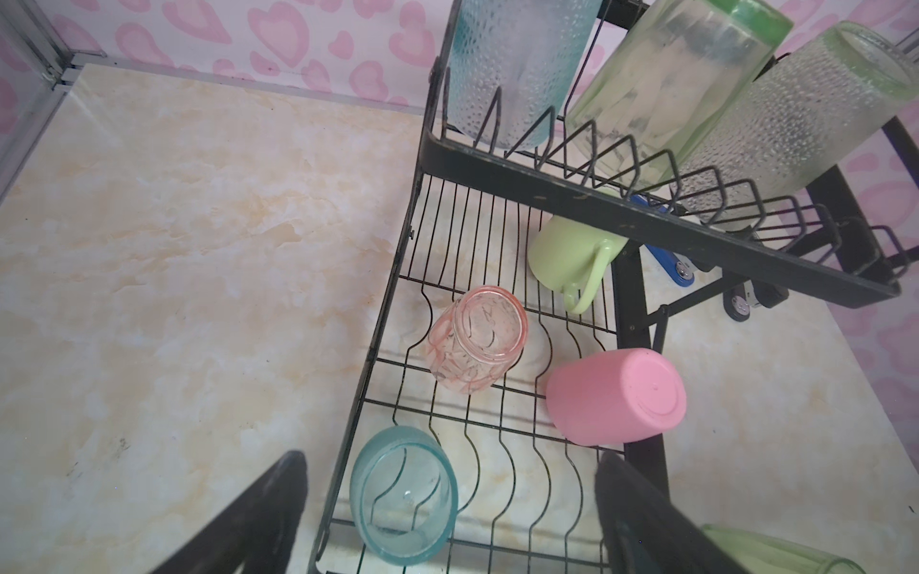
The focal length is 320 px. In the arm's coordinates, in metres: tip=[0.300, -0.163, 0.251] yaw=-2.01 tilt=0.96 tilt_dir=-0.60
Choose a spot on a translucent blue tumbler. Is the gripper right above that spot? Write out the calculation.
Translucent blue tumbler: at (402, 496)
Going straight down, the gripper lands at: (386, 467)
Offset right in the image ≈ 0.017 m
Offset up in the image ≈ -0.022 m
Image right, in the arm's axes = (cos(yaw), sin(yaw)) = (cos(-2.01), sin(-2.01)) = (-0.425, -0.905)
Image up, in the arm's axes = (-sin(yaw), cos(yaw)) = (0.905, -0.425)
Move = offset right × image right + offset up × image up = 0.017 × (-0.425, -0.905) + (-0.022) × (0.905, -0.425) = (-0.027, -0.006) m
New position = tip + move = (0.300, -0.163) + (-0.027, -0.006) = (0.273, -0.169) m
Distance to move = √((-0.027)² + (-0.006)²) = 0.028 m
Lined up (within 0.02 m)? 0.028 ≥ 0.02, so no
